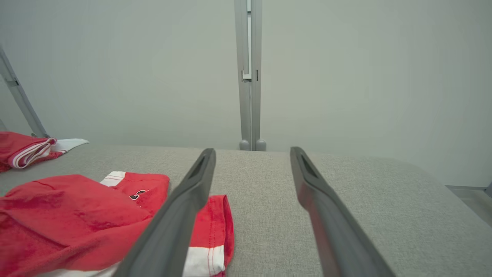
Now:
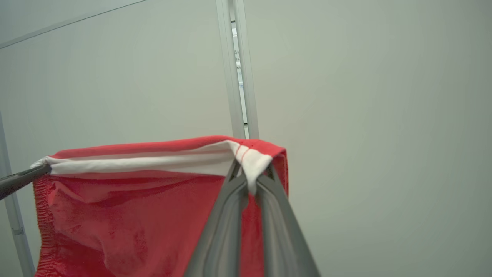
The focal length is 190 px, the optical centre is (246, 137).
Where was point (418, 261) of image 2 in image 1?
[392, 129]
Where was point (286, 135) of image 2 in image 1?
out of view
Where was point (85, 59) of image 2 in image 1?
out of view
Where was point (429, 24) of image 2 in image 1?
out of view
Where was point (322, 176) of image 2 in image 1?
[325, 34]
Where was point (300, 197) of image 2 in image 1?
[298, 58]
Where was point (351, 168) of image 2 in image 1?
[355, 28]
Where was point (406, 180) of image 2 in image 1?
[407, 46]
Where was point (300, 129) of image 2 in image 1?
out of view
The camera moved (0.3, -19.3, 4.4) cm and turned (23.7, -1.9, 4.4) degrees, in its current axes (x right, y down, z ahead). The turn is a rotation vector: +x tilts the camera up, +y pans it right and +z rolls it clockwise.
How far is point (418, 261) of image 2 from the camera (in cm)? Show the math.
Match in image 1: (392, 129)
Lens distortion: too large to triangulate
Depth ≈ 56.4 cm
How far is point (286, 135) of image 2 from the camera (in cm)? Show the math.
Match in image 1: out of view, so can't triangulate
Depth ≈ 59.0 cm
